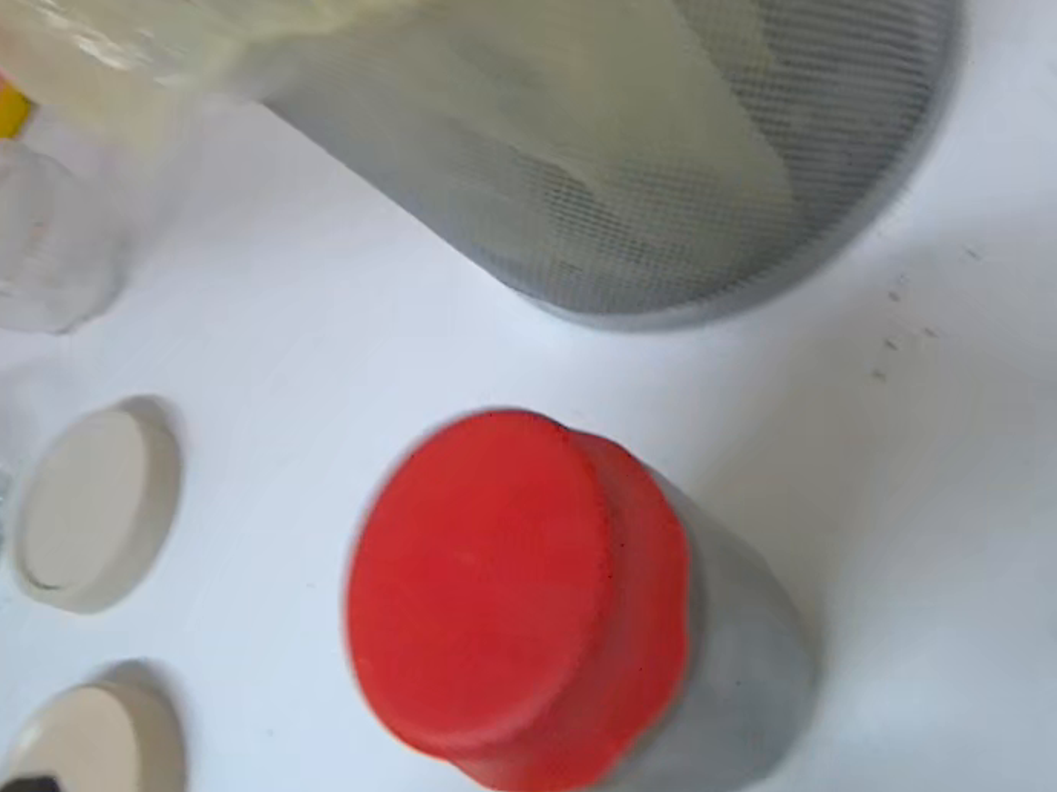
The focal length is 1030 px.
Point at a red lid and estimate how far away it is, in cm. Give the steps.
Location: (520, 566)
Endpoints: (365, 522), (682, 680)
Span in the image = sqrt((682 - 365)^2 + (680 - 522)^2) = 354 px
Physical span: about 7.2 cm
Depth = focal length * physical span / span in the image = 1030 * 7.2 / 354 = 20.9 cm
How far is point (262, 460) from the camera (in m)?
0.423
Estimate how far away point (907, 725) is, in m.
0.270
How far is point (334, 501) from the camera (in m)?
0.396
